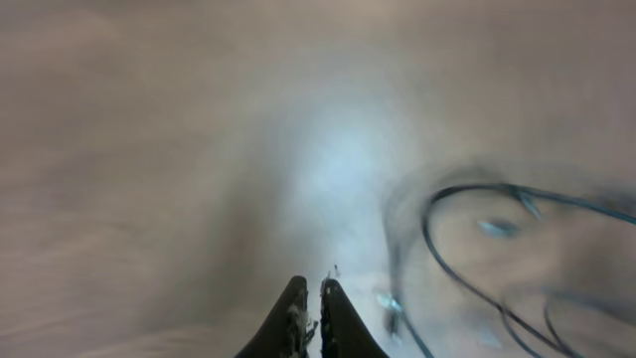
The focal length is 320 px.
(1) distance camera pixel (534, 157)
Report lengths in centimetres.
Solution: 38.2
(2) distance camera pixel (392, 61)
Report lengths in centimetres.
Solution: 37.6
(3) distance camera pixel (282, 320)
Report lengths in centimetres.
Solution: 6.7
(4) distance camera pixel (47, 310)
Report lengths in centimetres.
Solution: 33.2
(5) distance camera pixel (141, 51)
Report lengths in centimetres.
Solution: 35.6
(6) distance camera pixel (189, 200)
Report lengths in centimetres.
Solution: 34.9
